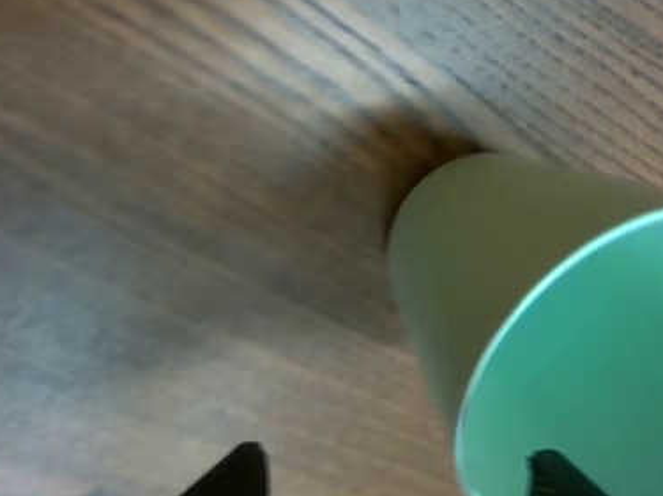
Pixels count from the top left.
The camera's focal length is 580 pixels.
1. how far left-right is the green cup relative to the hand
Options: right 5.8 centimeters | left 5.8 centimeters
right 5.8 centimeters
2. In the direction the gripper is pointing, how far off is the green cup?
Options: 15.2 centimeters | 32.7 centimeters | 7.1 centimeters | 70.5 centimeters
7.1 centimeters
